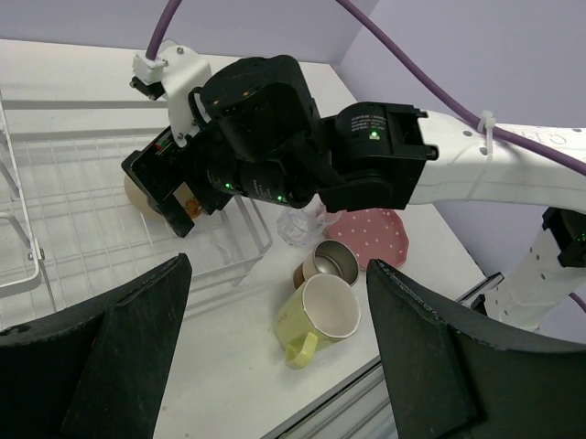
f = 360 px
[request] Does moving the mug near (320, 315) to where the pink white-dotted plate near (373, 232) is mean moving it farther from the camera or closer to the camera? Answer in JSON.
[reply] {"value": "farther"}
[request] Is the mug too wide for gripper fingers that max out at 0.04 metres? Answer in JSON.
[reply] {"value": true}
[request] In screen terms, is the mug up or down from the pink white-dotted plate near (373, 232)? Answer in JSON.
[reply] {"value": "down"}
